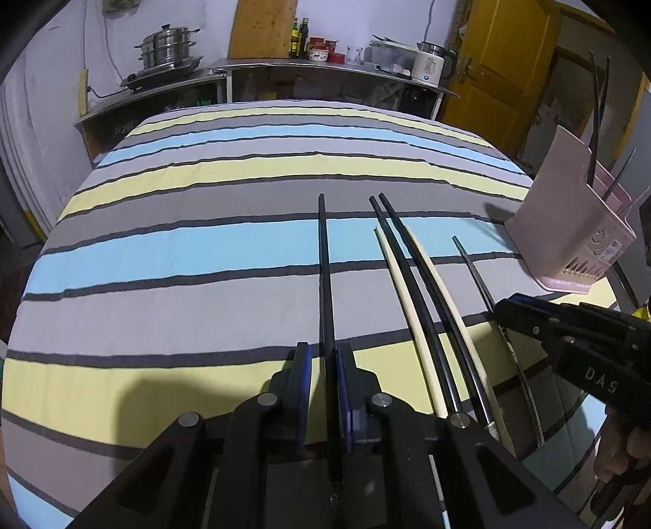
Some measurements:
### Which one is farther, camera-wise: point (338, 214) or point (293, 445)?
point (338, 214)

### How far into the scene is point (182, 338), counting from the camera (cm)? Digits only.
11.8

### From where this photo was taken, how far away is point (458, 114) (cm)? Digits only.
117.5

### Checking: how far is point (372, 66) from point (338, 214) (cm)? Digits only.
141.7

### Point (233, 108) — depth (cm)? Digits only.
36.4

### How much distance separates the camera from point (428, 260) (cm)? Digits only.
17.4

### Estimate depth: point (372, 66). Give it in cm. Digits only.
109.0

